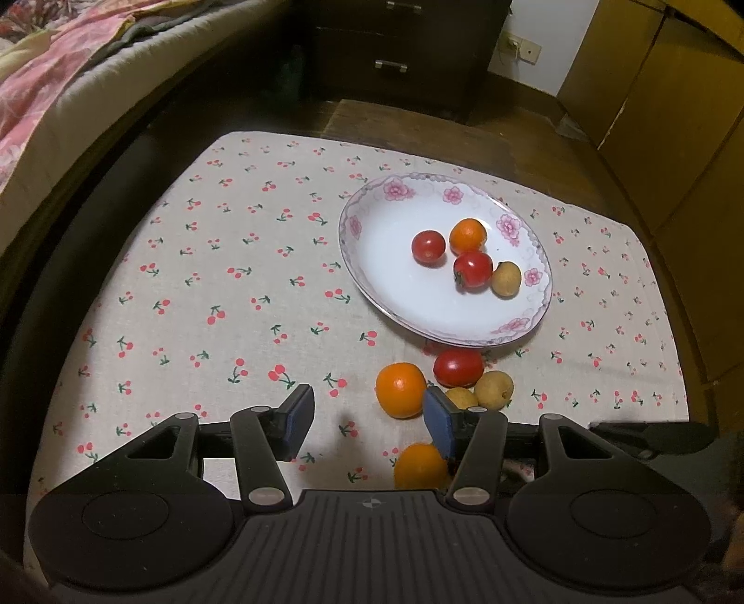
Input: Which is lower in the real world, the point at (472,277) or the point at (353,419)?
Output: The point at (353,419).
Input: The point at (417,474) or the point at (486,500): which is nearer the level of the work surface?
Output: The point at (417,474).
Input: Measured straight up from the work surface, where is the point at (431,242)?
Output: 0.027 metres.
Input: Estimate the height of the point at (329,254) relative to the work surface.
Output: 0.000 metres.
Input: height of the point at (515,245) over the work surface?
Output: 0.018 metres.
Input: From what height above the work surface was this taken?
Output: 0.223 metres.
